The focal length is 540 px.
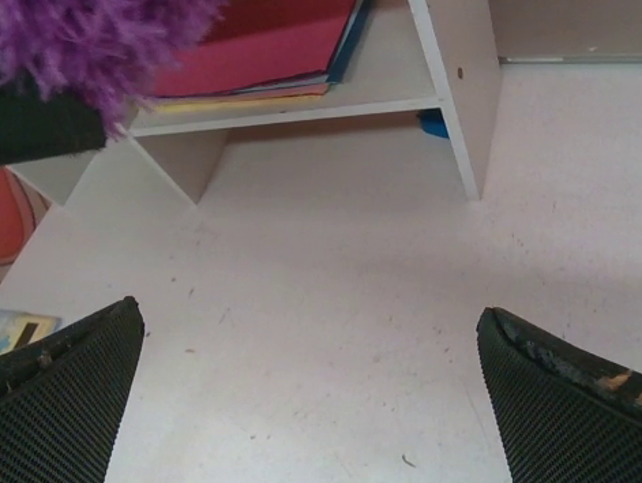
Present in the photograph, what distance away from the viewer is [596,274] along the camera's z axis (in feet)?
1.27

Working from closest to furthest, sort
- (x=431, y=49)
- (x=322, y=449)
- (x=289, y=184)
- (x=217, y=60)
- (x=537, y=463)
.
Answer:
(x=537, y=463), (x=431, y=49), (x=322, y=449), (x=217, y=60), (x=289, y=184)

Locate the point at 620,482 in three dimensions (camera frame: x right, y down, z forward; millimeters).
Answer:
(45, 37, 81)

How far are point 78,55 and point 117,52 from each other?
13mm

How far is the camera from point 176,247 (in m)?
0.59

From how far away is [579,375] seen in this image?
0.10 metres

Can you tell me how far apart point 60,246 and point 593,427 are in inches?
27.90

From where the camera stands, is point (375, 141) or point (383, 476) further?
point (375, 141)

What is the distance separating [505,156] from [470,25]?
121mm

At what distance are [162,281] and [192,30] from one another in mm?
415

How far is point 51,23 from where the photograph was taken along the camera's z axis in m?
0.17

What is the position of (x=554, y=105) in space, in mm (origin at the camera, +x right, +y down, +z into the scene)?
(210, -122, 490)

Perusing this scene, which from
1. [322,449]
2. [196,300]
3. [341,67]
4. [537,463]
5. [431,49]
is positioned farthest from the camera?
[196,300]

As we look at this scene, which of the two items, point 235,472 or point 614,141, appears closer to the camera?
point 235,472

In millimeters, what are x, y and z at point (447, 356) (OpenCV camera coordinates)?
(94, 86, 399)

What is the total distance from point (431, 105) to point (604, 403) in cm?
33.2

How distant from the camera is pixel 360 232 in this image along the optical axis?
1.639 feet

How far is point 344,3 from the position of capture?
18.59 inches

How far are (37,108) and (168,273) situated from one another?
1.339ft

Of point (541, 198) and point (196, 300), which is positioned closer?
point (541, 198)

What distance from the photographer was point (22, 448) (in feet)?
0.29

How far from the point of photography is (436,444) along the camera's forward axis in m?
0.37

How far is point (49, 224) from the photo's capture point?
2.383 feet
